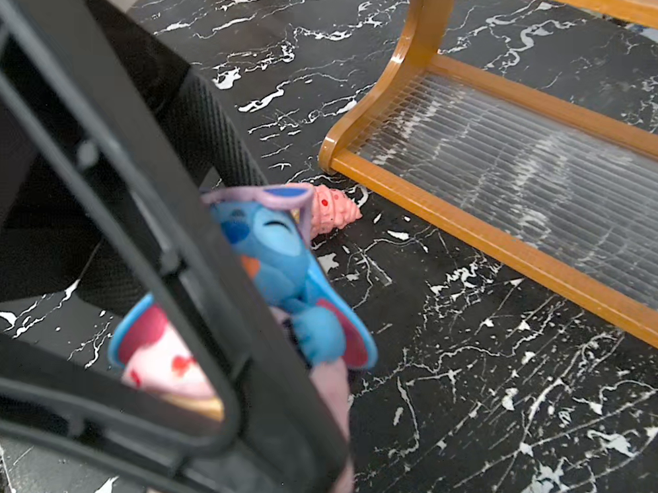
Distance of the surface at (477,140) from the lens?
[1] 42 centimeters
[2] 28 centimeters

1

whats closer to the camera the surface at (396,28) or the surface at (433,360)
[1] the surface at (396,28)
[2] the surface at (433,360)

2

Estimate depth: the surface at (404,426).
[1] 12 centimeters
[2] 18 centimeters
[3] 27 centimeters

3

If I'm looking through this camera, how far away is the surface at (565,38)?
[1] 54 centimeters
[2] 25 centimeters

1

